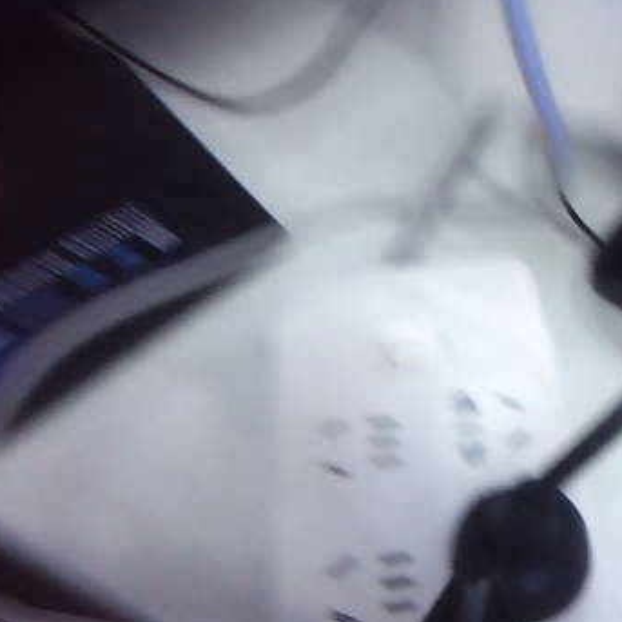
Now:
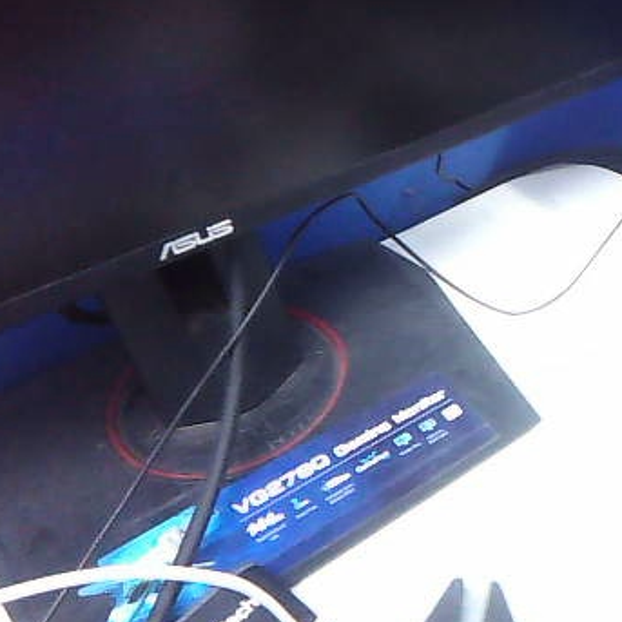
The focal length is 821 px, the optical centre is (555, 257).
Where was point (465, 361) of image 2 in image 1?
[172, 167]
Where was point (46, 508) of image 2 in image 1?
out of view
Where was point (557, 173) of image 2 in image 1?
out of view
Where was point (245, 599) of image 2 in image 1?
out of view
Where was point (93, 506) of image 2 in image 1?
out of view
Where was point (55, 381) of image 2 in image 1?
out of view
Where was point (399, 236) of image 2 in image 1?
[76, 13]
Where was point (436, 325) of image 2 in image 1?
[128, 122]
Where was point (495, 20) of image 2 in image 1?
out of view
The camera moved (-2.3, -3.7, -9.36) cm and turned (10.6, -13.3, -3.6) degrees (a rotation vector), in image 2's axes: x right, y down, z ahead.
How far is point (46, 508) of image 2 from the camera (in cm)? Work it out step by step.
Same point in image 1: out of view, so can't triangulate
Estimated depth ≈ 39.7 cm
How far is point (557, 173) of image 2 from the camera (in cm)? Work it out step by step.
Same point in image 1: out of view, so can't triangulate
Estimated depth ≈ 63.1 cm
